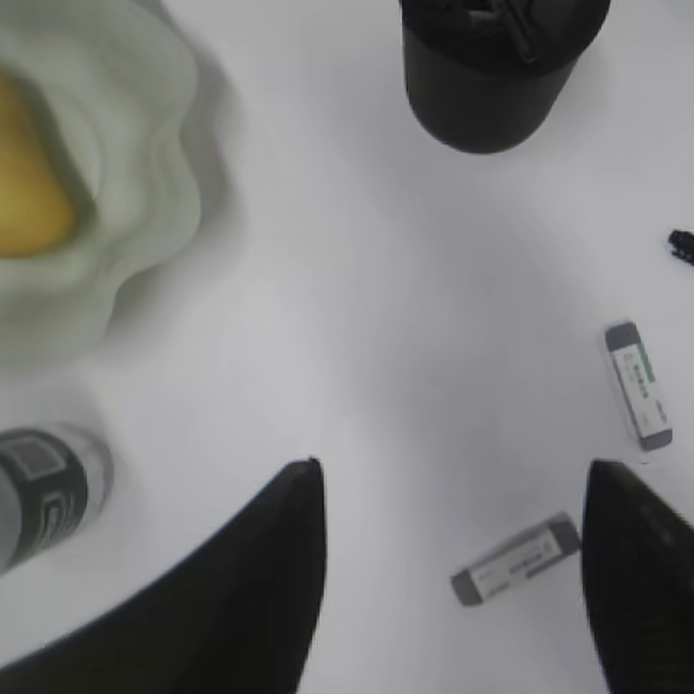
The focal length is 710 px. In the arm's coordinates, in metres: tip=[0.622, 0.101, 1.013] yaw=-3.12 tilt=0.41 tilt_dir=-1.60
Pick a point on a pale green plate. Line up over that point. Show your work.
Pale green plate: pixel (136, 217)
Spot straight below the gripper: (435, 404)
Offset right in the image ≈ -0.136 m
Offset up in the image ≈ 0.086 m
Image right, in the arm's axes = (cos(yaw), sin(yaw)) = (cos(-3.12), sin(-3.12)) = (-1.000, -0.022)
Image up, in the arm's axes = (-sin(yaw), cos(yaw)) = (0.022, -1.000)
Move = offset right × image right + offset up × image up = -0.136 × (-1.000, -0.022) + 0.086 × (0.022, -1.000) = (0.138, -0.083) m
Target = tip + move = (0.622, 0.101) + (0.138, -0.083) = (0.760, 0.018) m
Distance to move = √(0.138² + (-0.083)²) = 0.161 m
Lined up before moving (within 0.02 m)? 0.161 ≥ 0.02, so no
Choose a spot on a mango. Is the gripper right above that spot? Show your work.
Mango: pixel (19, 180)
Spot straight below the gripper: (435, 404)
Offset right in the image ≈ -0.183 m
Offset up in the image ≈ 0.100 m
Image right, in the arm's axes = (cos(yaw), sin(yaw)) = (cos(-3.12), sin(-3.12)) = (-1.000, -0.022)
Image up, in the arm's axes = (-sin(yaw), cos(yaw)) = (0.022, -1.000)
Move = offset right × image right + offset up × image up = -0.183 × (-1.000, -0.022) + 0.100 × (0.022, -1.000) = (0.185, -0.096) m
Target = tip + move = (0.622, 0.101) + (0.185, -0.096) = (0.807, 0.005) m
Distance to move = √(0.185² + (-0.096)²) = 0.208 m
Lined up (within 0.02 m)? 0.208 ≥ 0.02, so no
